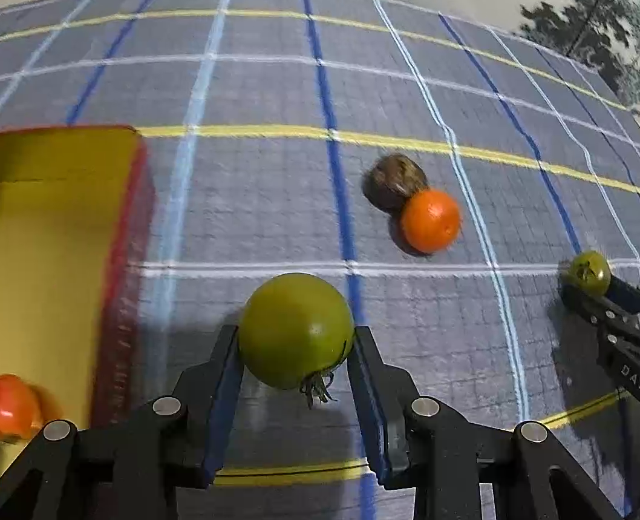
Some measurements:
What's the depth to the point at column 348, row 105? Roughly is fine. Answer in a sentence.
Answer:
The camera is 29 centimeters from the point at column 348, row 105.
What's the depth to the point at column 282, row 152? Roughly is fine. Answer in a sentence.
Answer:
The camera is 25 centimeters from the point at column 282, row 152.
What's the depth to the point at column 118, row 45? Roughly is fine. Answer in a sentence.
Answer:
The camera is 29 centimeters from the point at column 118, row 45.
What's the depth to the point at column 206, row 391? Roughly is fine. Answer in a sentence.
Answer:
The camera is 8 centimeters from the point at column 206, row 391.
What's the depth to the point at column 114, row 133? Roughly is fine. Answer in a sentence.
Answer:
The camera is 17 centimeters from the point at column 114, row 133.
What's the depth to the point at column 52, row 405? Roughly is fine. Answer in a sentence.
Answer:
The camera is 14 centimeters from the point at column 52, row 405.
